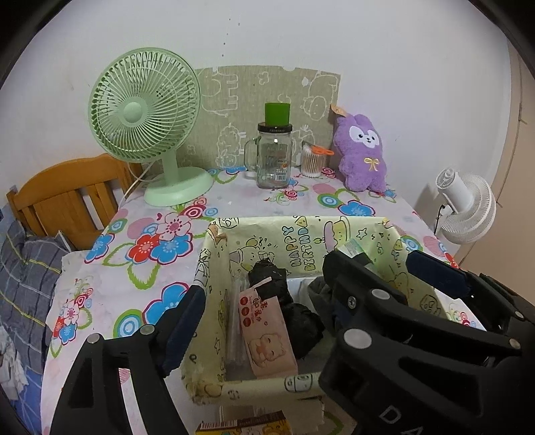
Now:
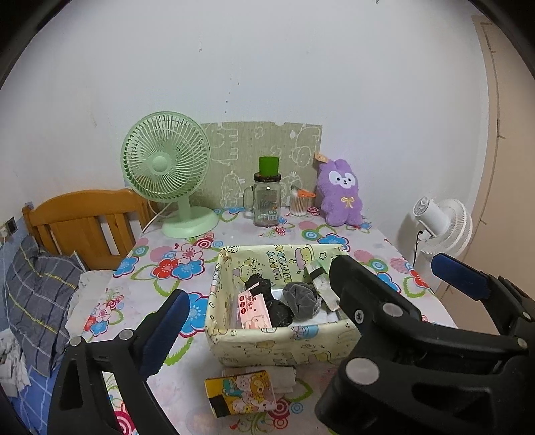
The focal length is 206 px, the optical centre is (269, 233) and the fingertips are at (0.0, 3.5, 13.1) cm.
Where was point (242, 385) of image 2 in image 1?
out of view
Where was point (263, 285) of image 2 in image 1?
[277, 279]
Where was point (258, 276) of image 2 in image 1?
[268, 262]
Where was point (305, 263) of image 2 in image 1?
[336, 244]
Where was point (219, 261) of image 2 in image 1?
[207, 244]
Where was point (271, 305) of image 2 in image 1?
[291, 311]
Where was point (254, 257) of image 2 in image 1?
[263, 235]
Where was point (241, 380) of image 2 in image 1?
[249, 433]
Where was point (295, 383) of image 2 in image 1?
[322, 422]
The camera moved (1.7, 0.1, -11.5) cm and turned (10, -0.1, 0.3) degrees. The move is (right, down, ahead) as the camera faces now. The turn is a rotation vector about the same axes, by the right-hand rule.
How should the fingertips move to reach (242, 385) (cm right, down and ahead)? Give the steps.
In image 1: out of view, so can't triangulate
Estimated depth ≈ 18.3 cm
Right of the camera ≈ -3.0 cm
Down from the camera ≈ 16.8 cm
Offset = (right, down, depth) - fingertips = (-3.0, 16.8, 18.3) - (0.0, 3.5, 13.1) = (-3.0, 13.3, 5.2) cm
Would closing now pinch that exact spot? no
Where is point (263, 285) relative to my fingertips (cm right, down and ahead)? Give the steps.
In image 1: (277, 279)
Lens distortion: small
Without the rotation = (277, 279) rotated by (-10, 0.1, -0.3) degrees = (278, 319)
Shift in y = 319 - 285 = 34 px
Pixels from centre = 319 - 233 = 86 px
Depth = (focal length * move down - pixels from centre * move ahead) / shift = (206 * 0.1 - 86 * (-11.5)) / 34 = (20.6 - (-989)) / 34 = 1009.6 / 34 = 29.7 cm
Right of the camera = (x - centre x) * depth / focal length = (263 - 269) * 29.7 / 206 = -0.9 cm
Down from the camera = (y - centre y) * depth / focal length = (285 - 233) * 29.7 / 206 = 7.5 cm
Offset = (right, down, depth) - fingertips = (-0.9, 7.5, 29.7) - (0.0, 3.5, 13.1) = (-0.9, 4.0, 16.6) cm
Would closing now pinch that exact spot? no
